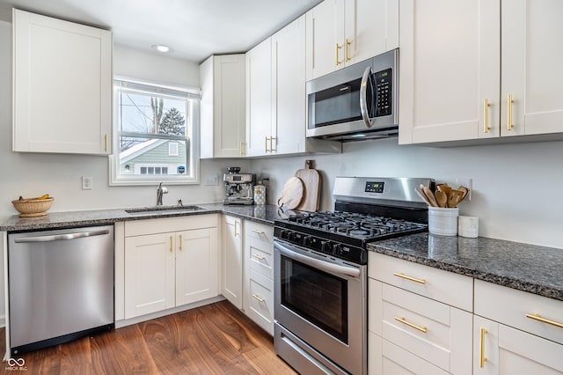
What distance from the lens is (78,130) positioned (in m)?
2.45

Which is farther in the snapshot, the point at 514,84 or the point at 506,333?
the point at 514,84

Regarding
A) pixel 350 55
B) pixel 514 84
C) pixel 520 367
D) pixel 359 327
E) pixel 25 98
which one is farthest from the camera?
pixel 25 98

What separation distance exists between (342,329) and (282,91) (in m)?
1.79

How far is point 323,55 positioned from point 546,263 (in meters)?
1.69

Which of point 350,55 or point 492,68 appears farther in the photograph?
point 350,55

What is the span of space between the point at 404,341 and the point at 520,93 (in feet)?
3.71

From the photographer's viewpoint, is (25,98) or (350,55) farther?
(25,98)

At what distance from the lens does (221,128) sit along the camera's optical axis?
10.1ft

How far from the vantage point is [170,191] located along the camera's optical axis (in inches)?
126

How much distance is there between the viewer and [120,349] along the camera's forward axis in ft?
7.14

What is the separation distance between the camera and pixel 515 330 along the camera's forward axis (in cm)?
101

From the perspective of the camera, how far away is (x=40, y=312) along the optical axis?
2121mm

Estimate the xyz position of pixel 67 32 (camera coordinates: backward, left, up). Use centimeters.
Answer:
(-240, 166, 120)

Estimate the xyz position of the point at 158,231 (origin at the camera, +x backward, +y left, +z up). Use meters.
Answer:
(-2.56, 1.01, -0.36)

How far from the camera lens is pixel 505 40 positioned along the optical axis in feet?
4.17

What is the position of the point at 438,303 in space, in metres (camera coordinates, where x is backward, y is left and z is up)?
(-1.22, -0.62, -0.46)

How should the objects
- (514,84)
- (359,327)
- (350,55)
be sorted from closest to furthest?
(514,84) → (359,327) → (350,55)

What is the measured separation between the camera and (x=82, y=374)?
6.24 feet

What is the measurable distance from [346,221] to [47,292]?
6.85 ft

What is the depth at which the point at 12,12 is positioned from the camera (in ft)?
7.45

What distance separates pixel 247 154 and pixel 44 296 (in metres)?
1.91

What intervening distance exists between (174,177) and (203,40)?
1367mm
